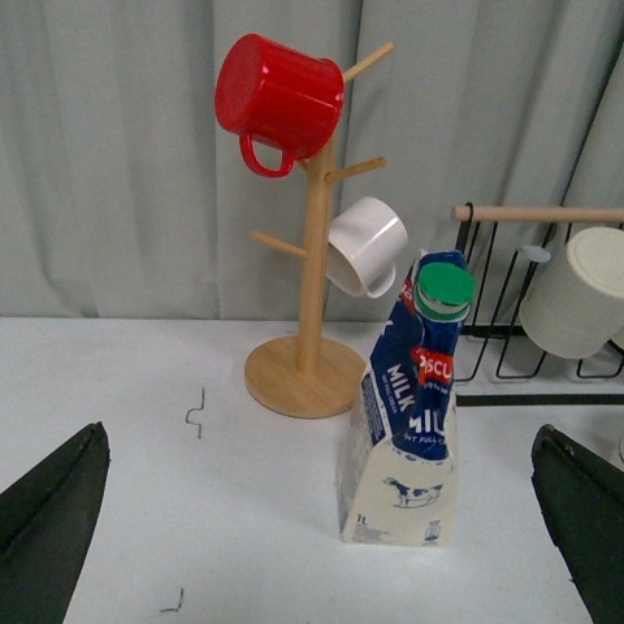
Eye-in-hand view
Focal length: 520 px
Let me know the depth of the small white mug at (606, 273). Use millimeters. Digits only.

406

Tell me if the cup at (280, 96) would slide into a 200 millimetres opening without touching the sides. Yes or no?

yes

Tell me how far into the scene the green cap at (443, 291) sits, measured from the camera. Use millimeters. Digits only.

266

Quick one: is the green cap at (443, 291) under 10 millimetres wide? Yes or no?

no

